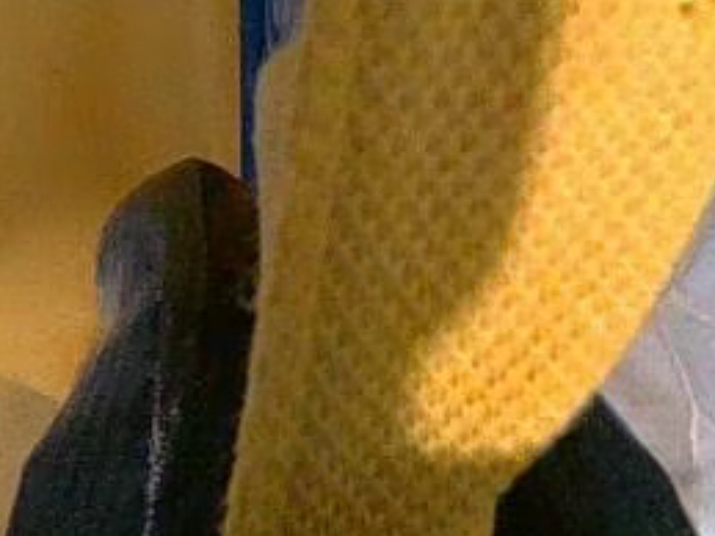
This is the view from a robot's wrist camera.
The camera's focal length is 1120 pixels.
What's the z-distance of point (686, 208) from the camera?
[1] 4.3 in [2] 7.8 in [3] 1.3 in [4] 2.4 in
[4] 2.4 in
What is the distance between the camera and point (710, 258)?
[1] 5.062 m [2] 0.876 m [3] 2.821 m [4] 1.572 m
[2] 0.876 m
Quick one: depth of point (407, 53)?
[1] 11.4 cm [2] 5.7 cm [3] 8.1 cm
[2] 5.7 cm
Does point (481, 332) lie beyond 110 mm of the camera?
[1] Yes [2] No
[2] No
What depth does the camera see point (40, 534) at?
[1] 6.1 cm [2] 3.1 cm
[1] 6.1 cm
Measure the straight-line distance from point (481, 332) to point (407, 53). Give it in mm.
15 mm
